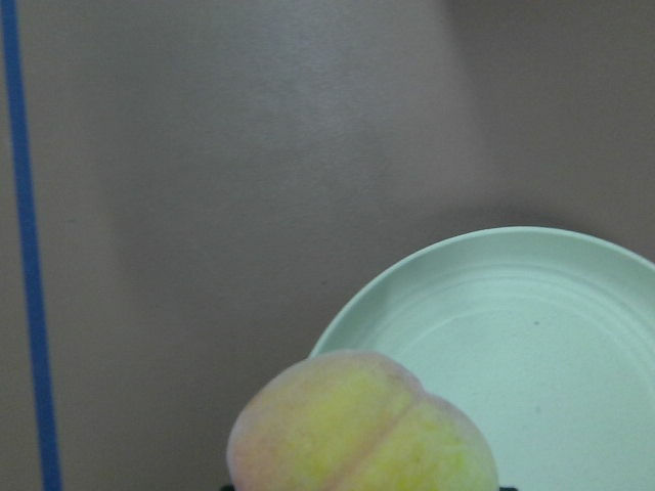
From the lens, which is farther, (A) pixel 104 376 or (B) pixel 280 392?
(A) pixel 104 376

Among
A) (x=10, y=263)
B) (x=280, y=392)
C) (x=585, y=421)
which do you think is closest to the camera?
(x=280, y=392)

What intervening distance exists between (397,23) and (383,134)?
0.071 m

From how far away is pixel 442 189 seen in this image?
26.9 cm

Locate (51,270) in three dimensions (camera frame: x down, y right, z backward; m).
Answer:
(0.015, -0.159, -0.272)

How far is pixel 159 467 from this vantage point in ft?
0.831

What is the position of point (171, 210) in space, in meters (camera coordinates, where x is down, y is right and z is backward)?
(-0.020, -0.091, -0.274)

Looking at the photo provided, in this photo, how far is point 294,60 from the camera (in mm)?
285

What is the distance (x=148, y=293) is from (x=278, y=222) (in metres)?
0.084

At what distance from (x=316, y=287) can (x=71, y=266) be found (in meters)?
0.143

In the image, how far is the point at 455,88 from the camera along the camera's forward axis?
0.911 feet

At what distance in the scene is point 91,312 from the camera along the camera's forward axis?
267mm

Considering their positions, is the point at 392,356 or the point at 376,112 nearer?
the point at 392,356

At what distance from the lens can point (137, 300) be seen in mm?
267

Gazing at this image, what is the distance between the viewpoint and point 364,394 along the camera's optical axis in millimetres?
154

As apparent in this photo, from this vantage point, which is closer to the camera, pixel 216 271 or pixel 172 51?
pixel 216 271

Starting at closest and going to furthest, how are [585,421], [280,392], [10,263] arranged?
[280,392] → [585,421] → [10,263]

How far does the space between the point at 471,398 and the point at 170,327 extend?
0.167 m

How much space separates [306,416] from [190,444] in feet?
0.454

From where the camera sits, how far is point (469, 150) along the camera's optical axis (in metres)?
0.272

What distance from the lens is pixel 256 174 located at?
0.904 ft

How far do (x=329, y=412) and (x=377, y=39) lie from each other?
0.225 metres

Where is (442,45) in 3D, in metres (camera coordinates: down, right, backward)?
(-0.119, 0.069, -0.282)
